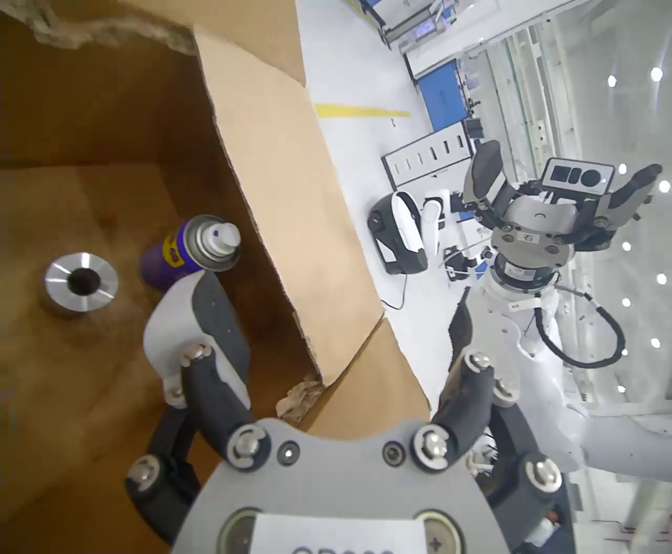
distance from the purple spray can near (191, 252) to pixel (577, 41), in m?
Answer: 9.175
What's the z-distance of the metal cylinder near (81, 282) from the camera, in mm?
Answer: 153
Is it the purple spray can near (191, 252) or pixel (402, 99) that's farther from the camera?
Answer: pixel (402, 99)
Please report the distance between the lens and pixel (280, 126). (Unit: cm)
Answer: 17.8
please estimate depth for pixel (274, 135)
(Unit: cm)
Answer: 17.0
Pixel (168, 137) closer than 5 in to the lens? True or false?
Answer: false
